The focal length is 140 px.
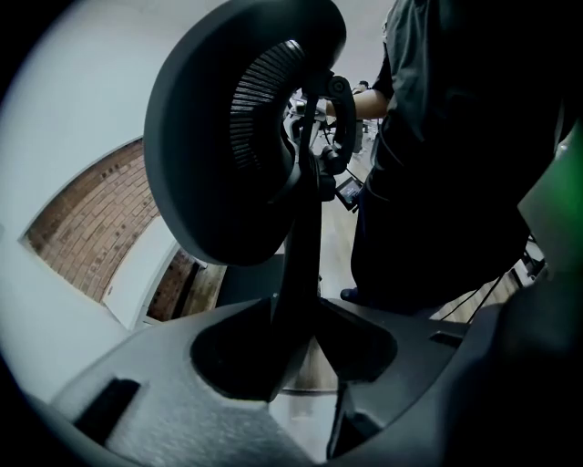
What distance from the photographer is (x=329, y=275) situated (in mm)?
1109

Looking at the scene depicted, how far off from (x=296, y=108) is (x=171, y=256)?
2.826 ft

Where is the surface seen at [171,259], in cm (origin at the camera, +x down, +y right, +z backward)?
(15.3, -65.0, -59.1)

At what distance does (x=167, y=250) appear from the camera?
0.570 m

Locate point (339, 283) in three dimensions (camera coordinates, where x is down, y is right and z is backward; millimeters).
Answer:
(422, 375, -1041)

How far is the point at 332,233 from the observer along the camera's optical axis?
1397 millimetres

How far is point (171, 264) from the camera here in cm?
109.1

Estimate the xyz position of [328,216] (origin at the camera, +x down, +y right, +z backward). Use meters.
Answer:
(-0.170, 0.419, -1.591)

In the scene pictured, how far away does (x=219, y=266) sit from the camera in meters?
1.409

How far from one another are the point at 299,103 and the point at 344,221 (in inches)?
53.21

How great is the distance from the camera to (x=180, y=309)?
103.2cm

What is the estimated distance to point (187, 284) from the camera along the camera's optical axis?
3.982 feet

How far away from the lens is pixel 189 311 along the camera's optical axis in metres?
1.059

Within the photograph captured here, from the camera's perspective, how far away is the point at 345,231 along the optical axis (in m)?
1.390
